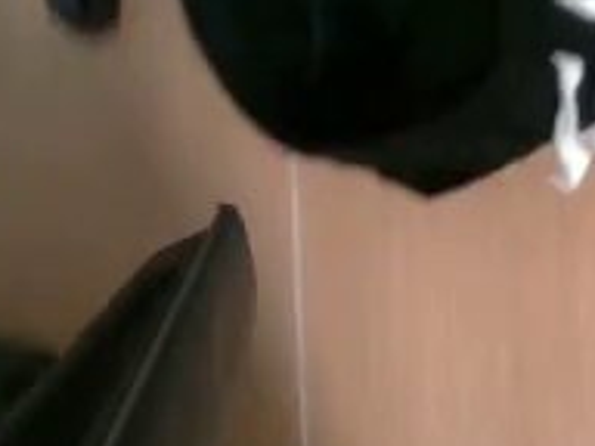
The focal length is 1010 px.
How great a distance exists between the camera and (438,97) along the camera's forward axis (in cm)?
34.4

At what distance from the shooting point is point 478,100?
0.325 metres

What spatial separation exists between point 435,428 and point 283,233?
169 mm

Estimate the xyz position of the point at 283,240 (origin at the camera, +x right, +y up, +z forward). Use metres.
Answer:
(-0.006, -0.012, 0.719)

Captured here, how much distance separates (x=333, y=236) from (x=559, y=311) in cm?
16.3

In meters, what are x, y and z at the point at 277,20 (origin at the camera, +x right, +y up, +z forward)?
(-0.005, 0.076, 0.401)

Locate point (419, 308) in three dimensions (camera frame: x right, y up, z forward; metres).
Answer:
(0.084, -0.058, 0.694)

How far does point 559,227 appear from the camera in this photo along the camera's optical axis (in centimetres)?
67.6

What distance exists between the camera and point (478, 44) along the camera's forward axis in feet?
1.106

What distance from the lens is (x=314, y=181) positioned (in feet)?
2.349

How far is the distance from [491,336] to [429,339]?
4.2cm

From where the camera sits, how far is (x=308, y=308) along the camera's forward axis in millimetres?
712

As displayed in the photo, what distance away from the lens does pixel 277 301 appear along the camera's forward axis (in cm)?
72.0

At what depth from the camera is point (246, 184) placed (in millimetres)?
727

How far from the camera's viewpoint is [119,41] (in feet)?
2.464

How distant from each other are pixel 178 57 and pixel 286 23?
1.154 ft
